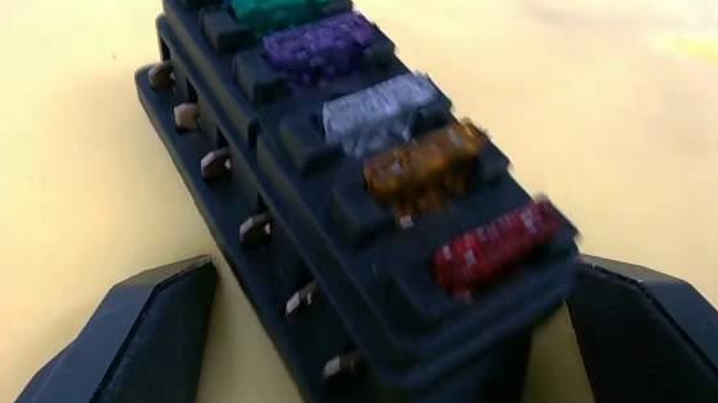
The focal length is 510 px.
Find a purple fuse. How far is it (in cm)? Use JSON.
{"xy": [323, 49], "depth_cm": 9.4}
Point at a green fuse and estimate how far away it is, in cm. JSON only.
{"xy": [269, 5], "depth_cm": 10.0}
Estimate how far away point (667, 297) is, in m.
0.072
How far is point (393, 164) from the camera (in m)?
0.079
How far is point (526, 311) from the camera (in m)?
0.077
